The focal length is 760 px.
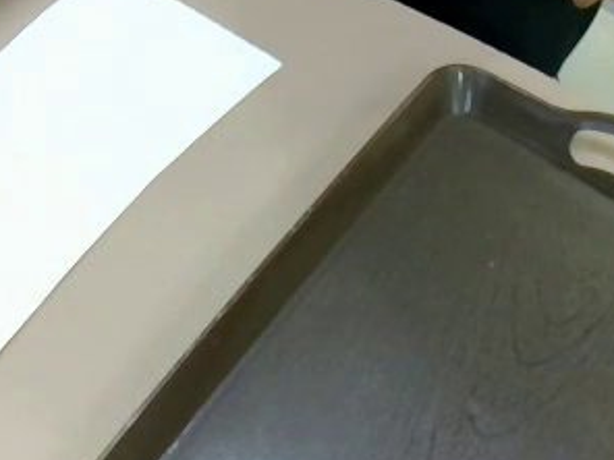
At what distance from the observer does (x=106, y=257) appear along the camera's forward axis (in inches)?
16.87

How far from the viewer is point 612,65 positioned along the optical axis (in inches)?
53.84

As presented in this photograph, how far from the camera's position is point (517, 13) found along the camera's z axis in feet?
2.222

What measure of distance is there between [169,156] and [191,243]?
6.4 cm

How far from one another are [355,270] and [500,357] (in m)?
0.089

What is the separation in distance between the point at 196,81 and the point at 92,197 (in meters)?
0.102

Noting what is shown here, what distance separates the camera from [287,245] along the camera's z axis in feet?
1.287

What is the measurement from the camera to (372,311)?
1.270 ft

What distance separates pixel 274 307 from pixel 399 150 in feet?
0.379

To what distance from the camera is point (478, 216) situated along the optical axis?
0.406m

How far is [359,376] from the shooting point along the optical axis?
0.371 metres

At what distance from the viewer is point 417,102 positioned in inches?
16.74

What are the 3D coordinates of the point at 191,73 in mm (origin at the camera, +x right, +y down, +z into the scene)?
(-76, -104, 489)

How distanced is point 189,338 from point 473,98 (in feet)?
0.697

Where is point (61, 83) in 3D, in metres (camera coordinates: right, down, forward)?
(-0.170, -0.104, 0.502)

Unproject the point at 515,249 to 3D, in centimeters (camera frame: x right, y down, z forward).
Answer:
(11.1, 0.9, 39.5)

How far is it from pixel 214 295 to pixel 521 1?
0.433 m

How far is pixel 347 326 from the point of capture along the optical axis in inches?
15.14
